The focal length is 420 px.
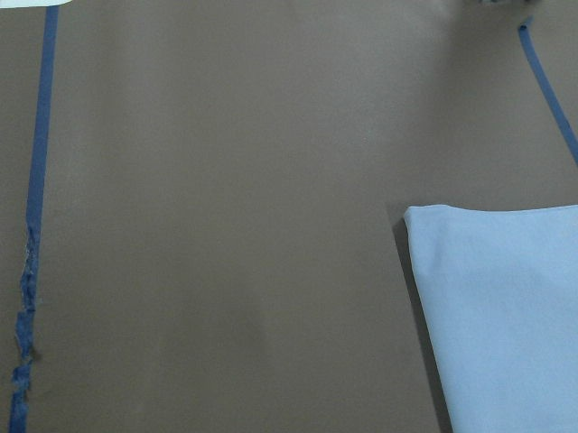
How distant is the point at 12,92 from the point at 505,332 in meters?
0.386

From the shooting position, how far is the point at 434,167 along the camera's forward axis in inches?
12.34

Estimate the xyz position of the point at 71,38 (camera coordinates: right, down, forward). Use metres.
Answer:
(-0.175, -0.146, 0.337)

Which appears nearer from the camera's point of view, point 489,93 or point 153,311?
point 153,311

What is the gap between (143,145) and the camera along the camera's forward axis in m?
0.304

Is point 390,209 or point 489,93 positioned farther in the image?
point 489,93

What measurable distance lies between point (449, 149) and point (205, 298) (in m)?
0.211

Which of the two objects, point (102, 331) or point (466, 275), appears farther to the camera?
point (466, 275)

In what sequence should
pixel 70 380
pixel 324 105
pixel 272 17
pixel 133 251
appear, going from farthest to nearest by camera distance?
1. pixel 272 17
2. pixel 324 105
3. pixel 133 251
4. pixel 70 380

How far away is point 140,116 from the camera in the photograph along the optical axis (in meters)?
0.313

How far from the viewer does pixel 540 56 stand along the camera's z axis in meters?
0.364

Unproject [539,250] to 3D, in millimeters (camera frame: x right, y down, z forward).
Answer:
(174, 22, 291)

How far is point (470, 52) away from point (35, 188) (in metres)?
0.358

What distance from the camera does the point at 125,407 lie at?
238 millimetres

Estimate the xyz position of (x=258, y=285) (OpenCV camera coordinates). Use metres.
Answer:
(-0.020, 0.043, 0.270)

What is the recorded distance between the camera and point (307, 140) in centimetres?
31.5

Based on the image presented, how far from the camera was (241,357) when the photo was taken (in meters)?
0.252

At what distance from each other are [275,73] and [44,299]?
231mm

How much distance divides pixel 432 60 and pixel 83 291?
0.319 metres

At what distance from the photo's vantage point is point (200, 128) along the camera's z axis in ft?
1.026

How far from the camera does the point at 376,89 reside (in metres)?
0.338

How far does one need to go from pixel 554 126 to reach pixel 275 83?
227 mm

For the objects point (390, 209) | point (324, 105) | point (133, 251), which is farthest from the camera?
point (324, 105)
